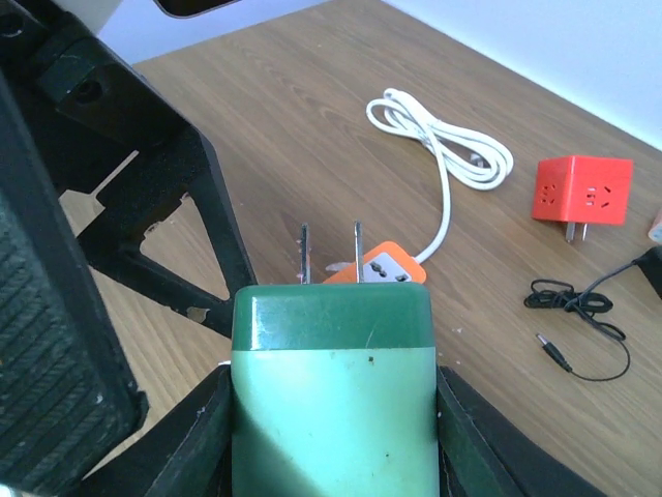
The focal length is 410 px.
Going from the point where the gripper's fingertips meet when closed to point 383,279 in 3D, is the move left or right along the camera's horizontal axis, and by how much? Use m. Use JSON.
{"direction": "right", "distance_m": 0.040}

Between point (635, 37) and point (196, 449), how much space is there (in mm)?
634

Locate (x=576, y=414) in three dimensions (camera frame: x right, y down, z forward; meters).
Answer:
(0.184, 0.124, 0.302)

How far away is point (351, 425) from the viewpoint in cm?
7.5

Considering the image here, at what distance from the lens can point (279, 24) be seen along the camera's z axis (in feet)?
2.05

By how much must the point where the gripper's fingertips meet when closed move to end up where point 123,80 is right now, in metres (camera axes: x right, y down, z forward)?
(-0.059, -0.081, 0.017)

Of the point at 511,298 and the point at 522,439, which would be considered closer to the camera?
the point at 522,439

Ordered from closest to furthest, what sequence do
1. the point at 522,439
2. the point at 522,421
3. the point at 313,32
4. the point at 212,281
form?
the point at 522,439
the point at 522,421
the point at 212,281
the point at 313,32

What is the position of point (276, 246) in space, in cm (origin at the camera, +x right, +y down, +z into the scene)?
(-5.1, -0.3, 37.4)

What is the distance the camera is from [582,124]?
52.2 cm

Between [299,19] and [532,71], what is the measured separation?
365 millimetres

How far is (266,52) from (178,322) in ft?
1.38

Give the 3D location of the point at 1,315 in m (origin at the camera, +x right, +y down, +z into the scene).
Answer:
(-0.043, 0.009, 0.053)

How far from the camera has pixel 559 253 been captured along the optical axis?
0.39 m

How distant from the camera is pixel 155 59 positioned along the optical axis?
1.787ft

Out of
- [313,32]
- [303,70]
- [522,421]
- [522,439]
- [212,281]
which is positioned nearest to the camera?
[522,439]

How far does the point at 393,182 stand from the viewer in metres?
0.43

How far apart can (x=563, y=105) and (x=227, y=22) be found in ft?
1.67

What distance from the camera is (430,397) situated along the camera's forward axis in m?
0.08

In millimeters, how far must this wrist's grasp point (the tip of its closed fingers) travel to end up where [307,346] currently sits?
23

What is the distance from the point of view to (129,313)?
0.33 meters

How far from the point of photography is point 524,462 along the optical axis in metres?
0.06

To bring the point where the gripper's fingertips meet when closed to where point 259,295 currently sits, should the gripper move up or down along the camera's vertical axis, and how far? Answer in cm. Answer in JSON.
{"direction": "up", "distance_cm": 2.4}

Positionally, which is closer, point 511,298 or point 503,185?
point 511,298

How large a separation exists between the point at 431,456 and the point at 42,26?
5.26 inches

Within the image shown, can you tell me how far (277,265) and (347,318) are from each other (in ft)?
0.94
